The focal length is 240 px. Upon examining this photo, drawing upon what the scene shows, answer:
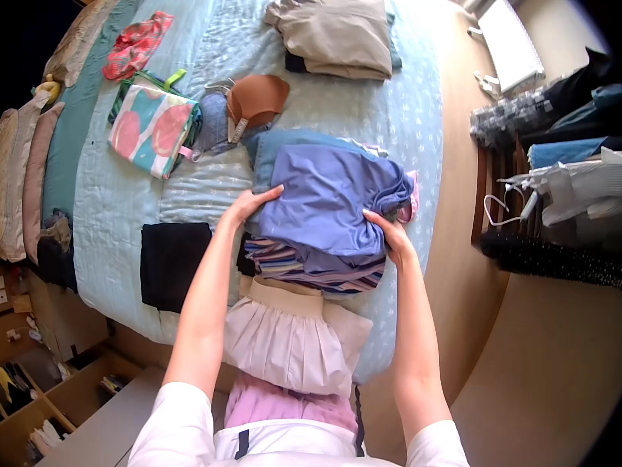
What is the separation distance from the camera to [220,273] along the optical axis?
0.358m

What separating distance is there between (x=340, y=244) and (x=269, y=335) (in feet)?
0.842

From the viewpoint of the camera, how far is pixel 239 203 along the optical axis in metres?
0.440

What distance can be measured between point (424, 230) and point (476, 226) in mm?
897

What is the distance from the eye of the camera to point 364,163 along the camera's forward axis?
0.446 meters

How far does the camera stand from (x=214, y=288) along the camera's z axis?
0.331 meters

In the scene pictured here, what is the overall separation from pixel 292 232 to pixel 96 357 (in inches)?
77.58

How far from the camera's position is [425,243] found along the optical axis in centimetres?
55.7

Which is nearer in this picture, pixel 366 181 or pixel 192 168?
pixel 366 181

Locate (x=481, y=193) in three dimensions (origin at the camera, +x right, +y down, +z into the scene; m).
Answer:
(1.007, -0.235, 1.132)

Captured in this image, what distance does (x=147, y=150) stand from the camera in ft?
1.651

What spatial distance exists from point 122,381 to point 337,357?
1661mm

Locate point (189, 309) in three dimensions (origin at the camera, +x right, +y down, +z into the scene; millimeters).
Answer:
(-167, 107, 293)

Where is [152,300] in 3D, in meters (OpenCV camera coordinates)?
(-0.434, 0.185, 0.539)

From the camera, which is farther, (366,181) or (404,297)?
(366,181)

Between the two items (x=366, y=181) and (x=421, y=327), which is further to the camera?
(x=366, y=181)

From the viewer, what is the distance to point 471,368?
1.144m

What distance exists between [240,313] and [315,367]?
20.8cm

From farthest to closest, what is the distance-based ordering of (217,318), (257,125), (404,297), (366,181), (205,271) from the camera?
(257,125), (366,181), (404,297), (205,271), (217,318)

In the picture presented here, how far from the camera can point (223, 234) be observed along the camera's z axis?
0.392 m

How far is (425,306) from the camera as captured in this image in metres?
0.356

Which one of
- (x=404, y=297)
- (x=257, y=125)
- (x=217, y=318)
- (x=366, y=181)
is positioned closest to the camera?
(x=217, y=318)

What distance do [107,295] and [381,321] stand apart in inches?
34.06
